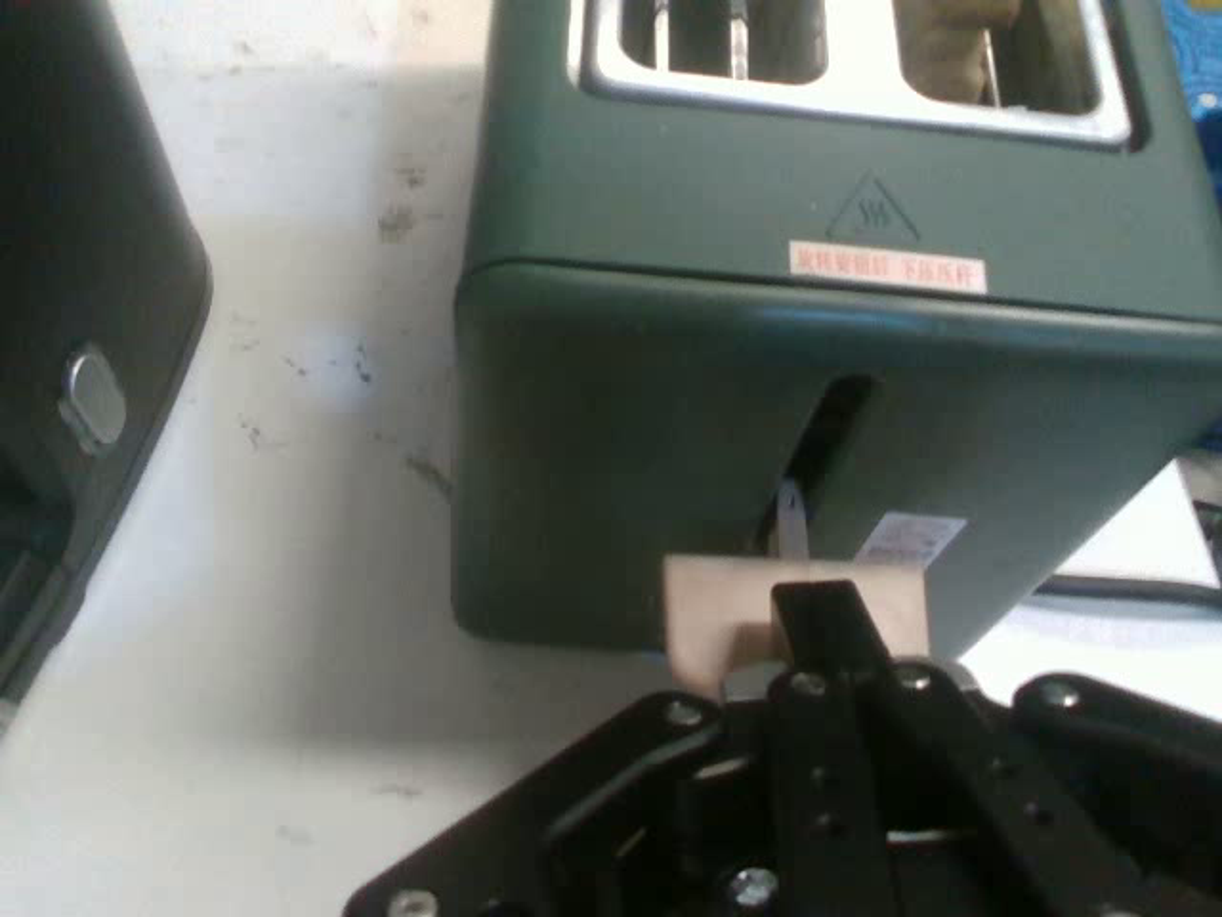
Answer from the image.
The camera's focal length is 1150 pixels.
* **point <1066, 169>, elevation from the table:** 0.157 m.
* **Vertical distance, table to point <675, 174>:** 0.156 m.
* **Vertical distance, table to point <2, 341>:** 0.081 m.
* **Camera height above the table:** 0.290 m.
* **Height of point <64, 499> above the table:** 0.028 m.
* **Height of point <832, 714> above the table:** 0.169 m.
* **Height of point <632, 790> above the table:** 0.165 m.
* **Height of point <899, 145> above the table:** 0.157 m.
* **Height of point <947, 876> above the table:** 0.180 m.
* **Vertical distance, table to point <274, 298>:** 0.000 m.
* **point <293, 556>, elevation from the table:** 0.000 m.
